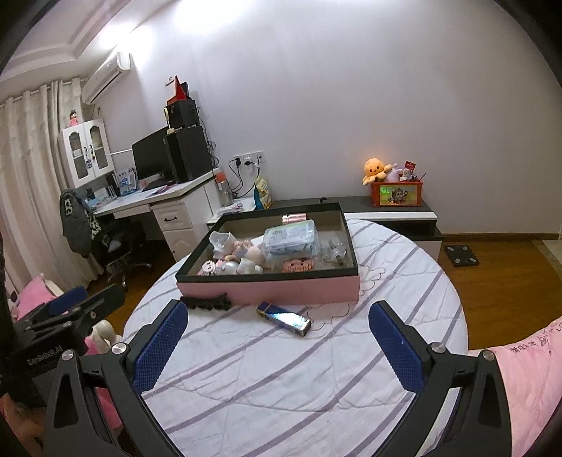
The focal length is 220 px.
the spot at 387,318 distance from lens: 0.09 meters
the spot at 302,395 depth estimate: 0.18 meters
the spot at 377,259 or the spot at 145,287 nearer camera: the spot at 377,259
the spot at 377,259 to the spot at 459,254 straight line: 1.47 meters
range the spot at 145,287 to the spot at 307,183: 1.60 meters
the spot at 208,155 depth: 1.48 meters
